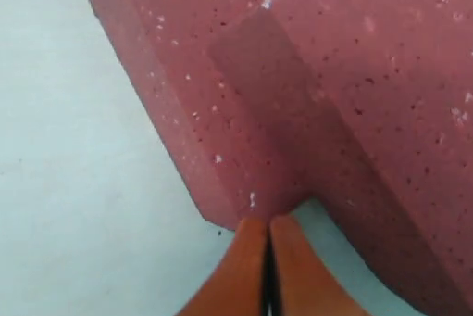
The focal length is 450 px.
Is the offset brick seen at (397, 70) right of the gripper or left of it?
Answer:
right
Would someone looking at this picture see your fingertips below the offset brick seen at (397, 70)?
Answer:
Yes.
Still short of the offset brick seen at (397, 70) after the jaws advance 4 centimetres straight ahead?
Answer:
No.
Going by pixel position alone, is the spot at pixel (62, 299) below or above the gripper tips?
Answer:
Below.
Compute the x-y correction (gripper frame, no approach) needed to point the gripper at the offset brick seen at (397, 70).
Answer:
Right by 3.4 centimetres, then up by 4.4 centimetres.
